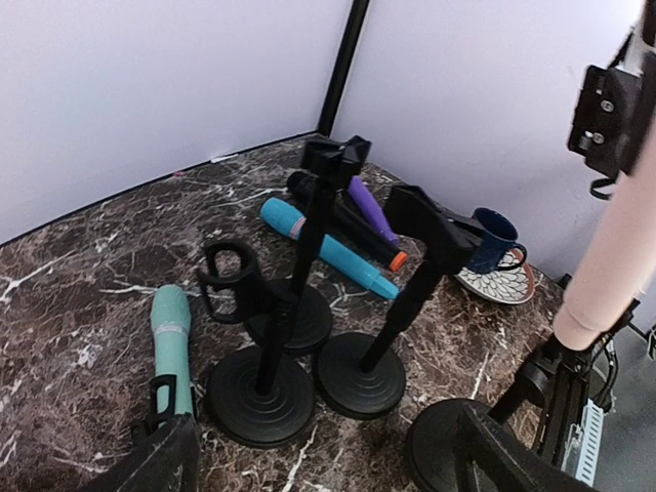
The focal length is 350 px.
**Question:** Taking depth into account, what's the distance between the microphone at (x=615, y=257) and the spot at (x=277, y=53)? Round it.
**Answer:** About 71 cm.

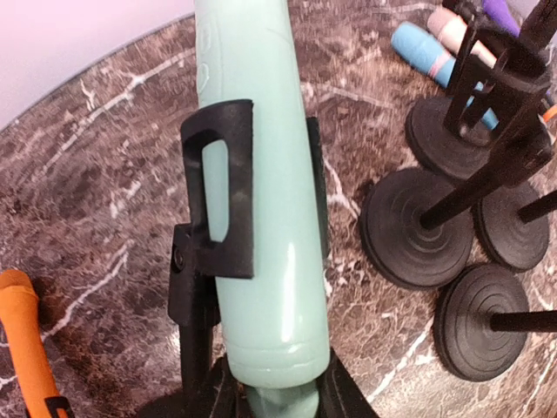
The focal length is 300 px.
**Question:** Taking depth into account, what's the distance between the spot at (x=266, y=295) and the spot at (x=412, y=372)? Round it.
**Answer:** About 22 cm.

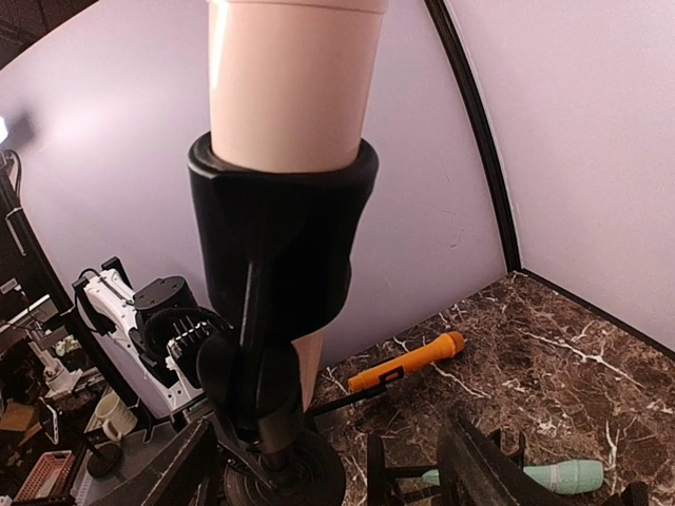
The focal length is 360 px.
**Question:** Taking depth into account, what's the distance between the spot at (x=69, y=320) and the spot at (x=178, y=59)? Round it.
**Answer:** About 60 cm.

